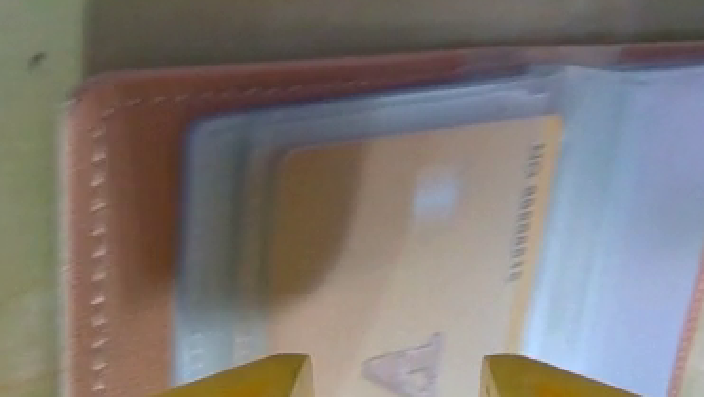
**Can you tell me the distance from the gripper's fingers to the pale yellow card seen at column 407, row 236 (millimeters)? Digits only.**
17

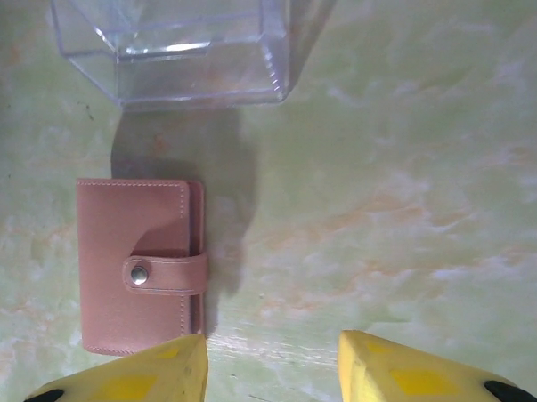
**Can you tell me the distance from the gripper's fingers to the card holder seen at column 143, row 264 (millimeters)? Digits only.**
119

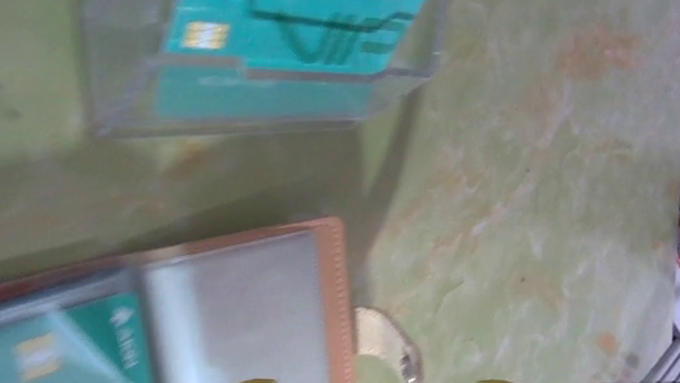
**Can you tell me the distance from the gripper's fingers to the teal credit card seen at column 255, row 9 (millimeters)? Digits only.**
103

